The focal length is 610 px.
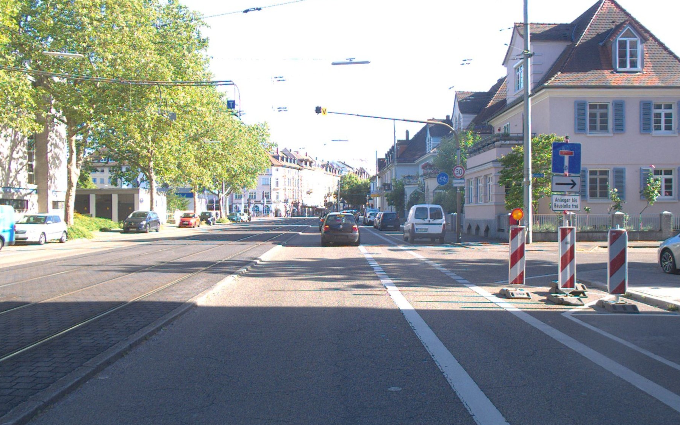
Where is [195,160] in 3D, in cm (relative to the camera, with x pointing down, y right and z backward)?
(-547, -1581, -6714)

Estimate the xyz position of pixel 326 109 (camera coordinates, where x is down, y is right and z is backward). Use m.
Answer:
(-4.39, -0.60, -27.28)

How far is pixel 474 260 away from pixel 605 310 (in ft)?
28.7

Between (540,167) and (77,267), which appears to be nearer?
(77,267)

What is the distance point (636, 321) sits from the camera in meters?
8.81

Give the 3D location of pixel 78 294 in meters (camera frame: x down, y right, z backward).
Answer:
(1.35, -4.53, -10.68)

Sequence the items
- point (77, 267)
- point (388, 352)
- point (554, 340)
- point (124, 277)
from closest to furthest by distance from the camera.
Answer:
point (388, 352) → point (554, 340) → point (124, 277) → point (77, 267)

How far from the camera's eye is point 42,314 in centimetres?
854

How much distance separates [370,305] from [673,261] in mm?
9621

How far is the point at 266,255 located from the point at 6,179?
2627cm

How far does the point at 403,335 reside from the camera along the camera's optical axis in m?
7.66

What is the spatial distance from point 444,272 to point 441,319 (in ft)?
21.7

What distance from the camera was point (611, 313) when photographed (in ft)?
31.1

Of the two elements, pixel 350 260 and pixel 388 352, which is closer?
pixel 388 352

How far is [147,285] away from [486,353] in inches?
288

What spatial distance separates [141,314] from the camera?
8456 millimetres

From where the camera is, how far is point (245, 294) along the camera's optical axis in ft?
36.9

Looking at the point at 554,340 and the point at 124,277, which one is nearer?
the point at 554,340

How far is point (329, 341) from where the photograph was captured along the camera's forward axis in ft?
23.9

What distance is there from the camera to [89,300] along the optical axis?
972 cm

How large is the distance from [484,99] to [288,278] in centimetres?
4284

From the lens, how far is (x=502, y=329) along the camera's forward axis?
8065mm

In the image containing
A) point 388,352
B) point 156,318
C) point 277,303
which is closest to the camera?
point 388,352
